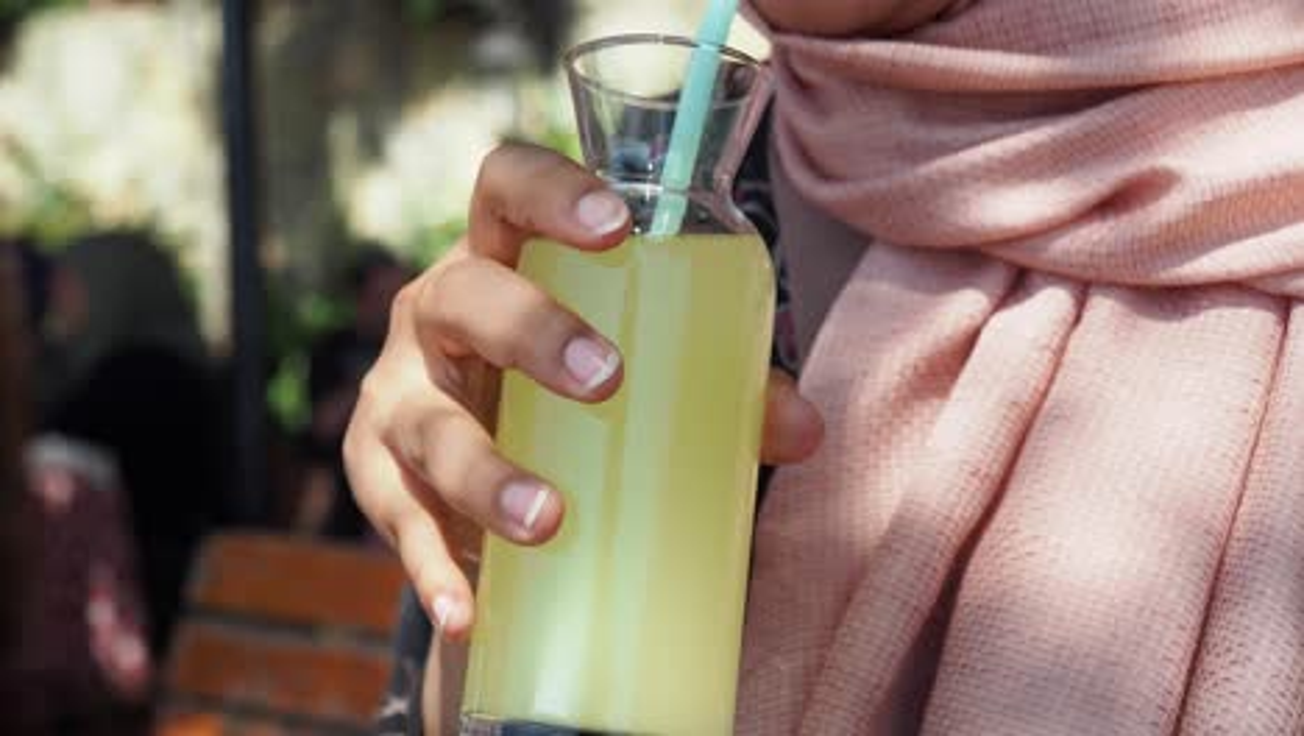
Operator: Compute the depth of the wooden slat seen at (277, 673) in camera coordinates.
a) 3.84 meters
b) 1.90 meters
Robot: a
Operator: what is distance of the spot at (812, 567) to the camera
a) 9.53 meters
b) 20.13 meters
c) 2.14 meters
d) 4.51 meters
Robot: c
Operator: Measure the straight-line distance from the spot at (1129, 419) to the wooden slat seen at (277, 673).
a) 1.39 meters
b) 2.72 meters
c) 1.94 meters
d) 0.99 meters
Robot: c
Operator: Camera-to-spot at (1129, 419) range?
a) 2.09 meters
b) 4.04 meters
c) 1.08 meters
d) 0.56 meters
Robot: a
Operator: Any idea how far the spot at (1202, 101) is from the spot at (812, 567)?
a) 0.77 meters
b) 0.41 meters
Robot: b
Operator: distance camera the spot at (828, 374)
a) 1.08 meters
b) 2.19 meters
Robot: b
